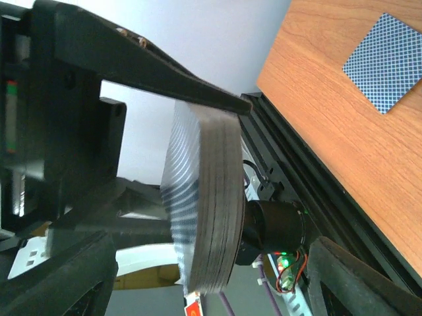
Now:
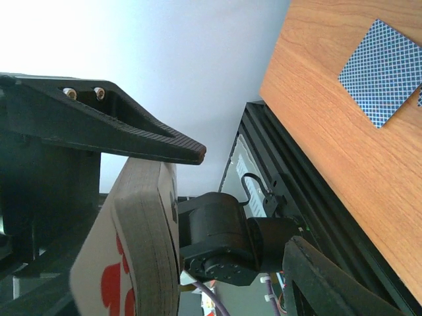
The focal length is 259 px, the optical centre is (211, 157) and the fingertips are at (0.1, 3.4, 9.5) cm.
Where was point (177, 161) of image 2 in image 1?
[230, 109]
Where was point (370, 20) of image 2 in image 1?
[378, 14]
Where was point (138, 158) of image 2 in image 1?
[194, 103]
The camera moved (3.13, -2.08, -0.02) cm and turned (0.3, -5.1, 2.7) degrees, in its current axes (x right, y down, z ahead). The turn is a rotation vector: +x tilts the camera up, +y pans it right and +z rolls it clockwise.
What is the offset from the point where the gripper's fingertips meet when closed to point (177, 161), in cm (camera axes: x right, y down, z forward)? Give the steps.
Same point in image 1: (230, 109)
Lens distortion: small
Without the rotation = (230, 109) rotated by (-0.3, 5.1, -2.7) degrees = (251, 109)
Shift in x = 251 − 177 = 74 px
Pixels from centre = 251 − 211 = 40 px
Depth = (focal length × move right − pixels from centre × move ahead) ÷ shift = (259 × 3.13 − 40 × (-0.02)) ÷ 74 = (810.67 − (-0.8)) ÷ 74 = 811.47 ÷ 74 = 11.0 cm
Right of the camera = (x − centre x) × depth ÷ focal length = (177 − 211) × 11.0 ÷ 259 = -1.4 cm
Down from the camera = (y − centre y) × depth ÷ focal length = (161 − 157) × 11.0 ÷ 259 = 0.2 cm
Offset = (right, down, depth) − fingertips = (-1.4, 0.2, 11.0) − (0.1, 3.4, 9.5) = (-1.5, -3.2, 1.5) cm
Between the fingers? no
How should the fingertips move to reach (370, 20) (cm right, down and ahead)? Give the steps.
Same point in image 1: (378, 14)
Lens distortion: small
Without the rotation = (378, 14) rotated by (-0.3, 5.1, -2.7) degrees = (405, -2)
Shift in x = 405 − 370 = 35 px
Pixels from centre = 405 − 211 = 194 px
Depth = (focal length × move right − pixels from centre × move ahead) ÷ shift = (259 × 3.13 − 194 × (-0.02)) ÷ 35 = (810.67 − (-3.88)) ÷ 35 = 814.55 ÷ 35 = 23.3 cm
Right of the camera ≈ 14.5 cm
Down from the camera ≈ -12.5 cm
Offset = (right, down, depth) − fingertips = (14.5, -12.5, 23.3) − (0.1, 3.4, 9.5) = (14.4, -15.9, 13.8) cm
Between the fingers? no
